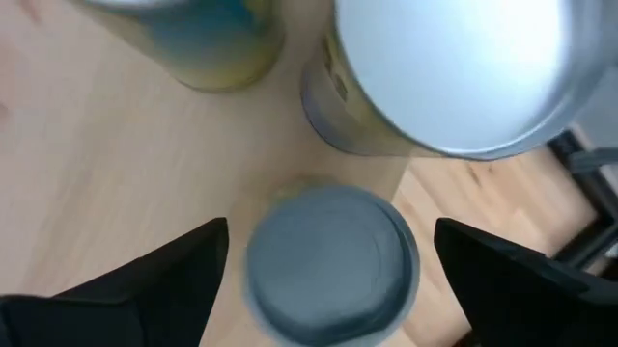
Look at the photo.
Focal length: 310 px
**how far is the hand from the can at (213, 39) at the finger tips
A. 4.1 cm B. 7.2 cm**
B

